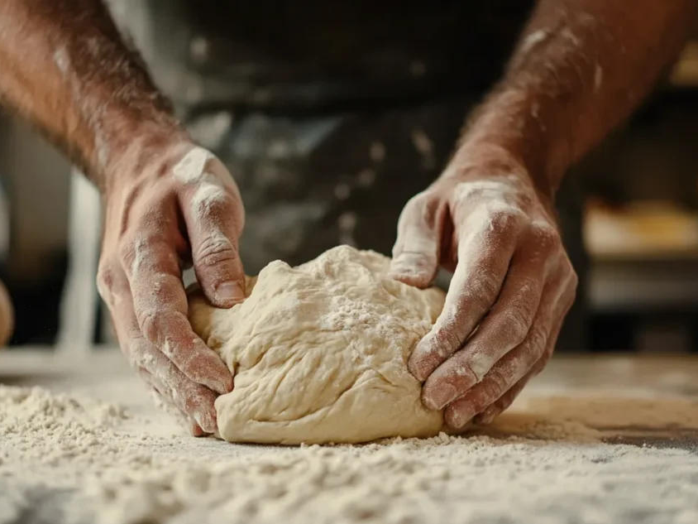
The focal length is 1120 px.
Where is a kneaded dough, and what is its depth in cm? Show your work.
Location: (322, 353)
Opposite edges: (225, 360), (431, 327)
Apparent size = √((431 − 225)² + (360 − 327)²) = 209 px
Physical size ≈ 14.0 cm
Distance = focal length × physical size / apparent size = 1120 × 14.0 / 209 = 75.0 cm
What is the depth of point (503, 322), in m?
0.749
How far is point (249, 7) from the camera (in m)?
1.106
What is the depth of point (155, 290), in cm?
75.4
